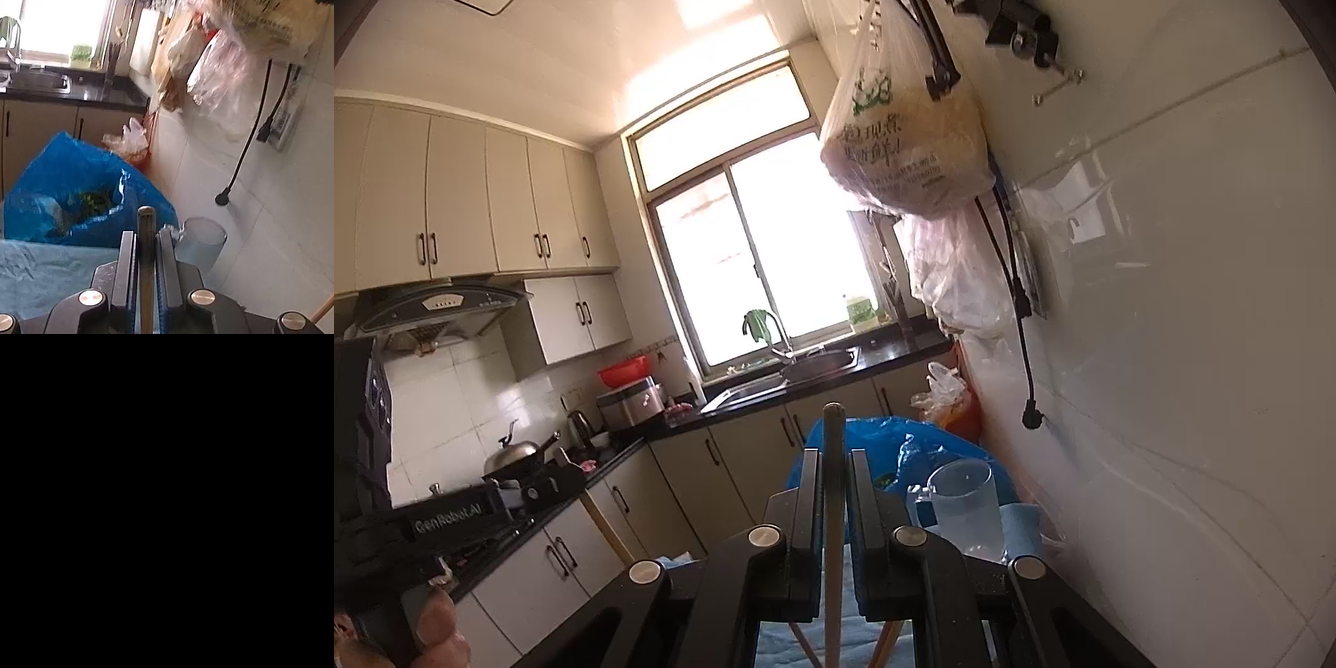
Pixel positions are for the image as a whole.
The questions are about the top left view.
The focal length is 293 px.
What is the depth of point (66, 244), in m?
0.625
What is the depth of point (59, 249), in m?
0.554
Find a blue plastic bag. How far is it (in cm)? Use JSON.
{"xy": [74, 199], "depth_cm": 82.4}
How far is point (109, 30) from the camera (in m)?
1.728
